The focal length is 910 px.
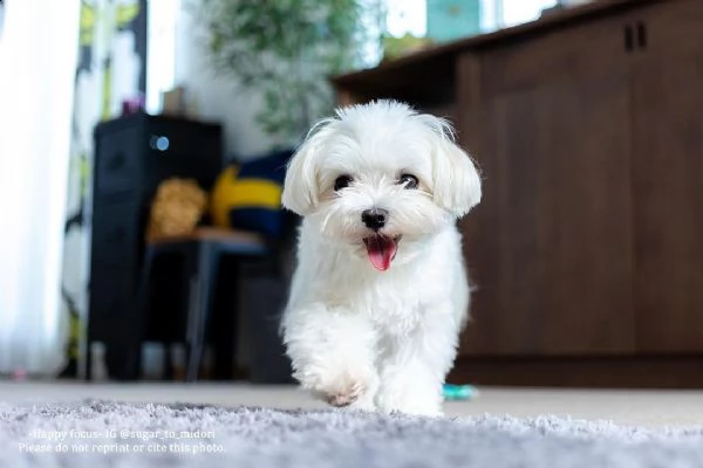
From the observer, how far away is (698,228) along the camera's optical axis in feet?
8.20

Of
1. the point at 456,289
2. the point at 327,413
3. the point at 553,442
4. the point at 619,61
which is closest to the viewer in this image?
the point at 553,442

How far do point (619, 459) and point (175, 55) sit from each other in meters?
4.23

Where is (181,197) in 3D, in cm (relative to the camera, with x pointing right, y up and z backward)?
(-70, 15, -373)

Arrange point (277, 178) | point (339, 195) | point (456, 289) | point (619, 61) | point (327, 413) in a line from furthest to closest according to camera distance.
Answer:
1. point (277, 178)
2. point (619, 61)
3. point (456, 289)
4. point (339, 195)
5. point (327, 413)

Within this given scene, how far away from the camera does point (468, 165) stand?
5.44ft

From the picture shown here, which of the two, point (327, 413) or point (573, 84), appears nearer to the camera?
point (327, 413)

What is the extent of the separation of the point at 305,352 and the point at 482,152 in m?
1.65

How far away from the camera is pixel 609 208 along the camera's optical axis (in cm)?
270

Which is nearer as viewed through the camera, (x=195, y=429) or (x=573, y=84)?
(x=195, y=429)

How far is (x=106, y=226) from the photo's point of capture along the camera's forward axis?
407cm

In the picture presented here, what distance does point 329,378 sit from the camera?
58.5 inches

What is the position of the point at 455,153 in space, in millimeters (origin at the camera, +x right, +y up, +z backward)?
(188, 146, -1657)

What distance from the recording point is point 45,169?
4.25 m

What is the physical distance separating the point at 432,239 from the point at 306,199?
0.24 meters

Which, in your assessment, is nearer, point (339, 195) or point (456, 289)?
point (339, 195)

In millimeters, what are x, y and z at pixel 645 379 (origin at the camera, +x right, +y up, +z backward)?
(870, -432, -2705)

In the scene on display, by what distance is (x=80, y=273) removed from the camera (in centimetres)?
436

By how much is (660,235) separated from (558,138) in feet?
1.53

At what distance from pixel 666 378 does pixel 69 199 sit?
2855 millimetres

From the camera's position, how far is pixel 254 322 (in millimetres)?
3363

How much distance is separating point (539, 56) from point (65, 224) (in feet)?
8.03

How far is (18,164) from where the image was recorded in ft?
13.8
